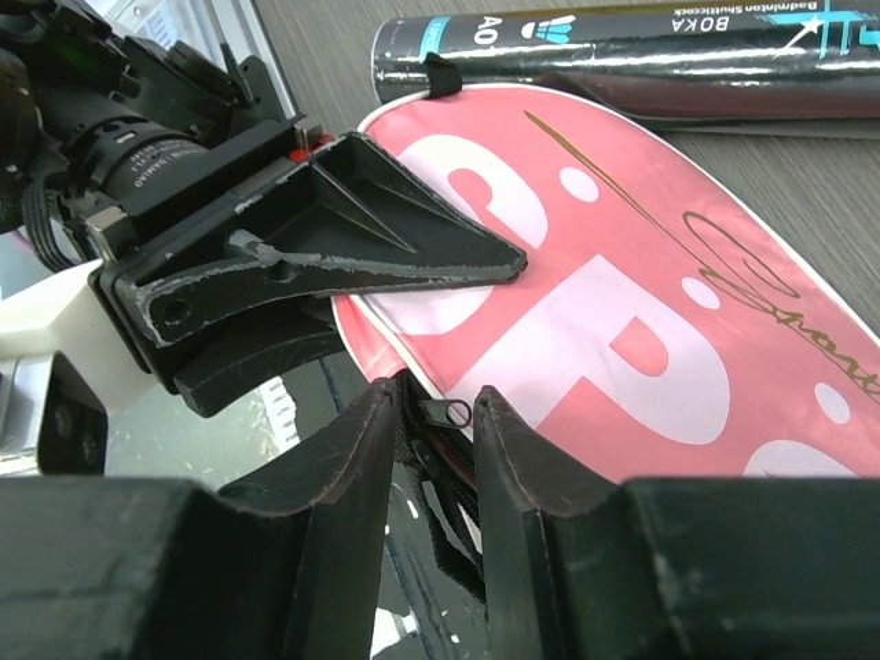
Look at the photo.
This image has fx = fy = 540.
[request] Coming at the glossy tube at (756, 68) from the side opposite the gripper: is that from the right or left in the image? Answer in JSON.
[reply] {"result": "right"}
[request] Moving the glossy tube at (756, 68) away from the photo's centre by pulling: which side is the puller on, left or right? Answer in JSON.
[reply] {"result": "right"}
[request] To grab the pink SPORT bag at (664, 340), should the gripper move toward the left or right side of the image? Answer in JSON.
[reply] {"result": "right"}
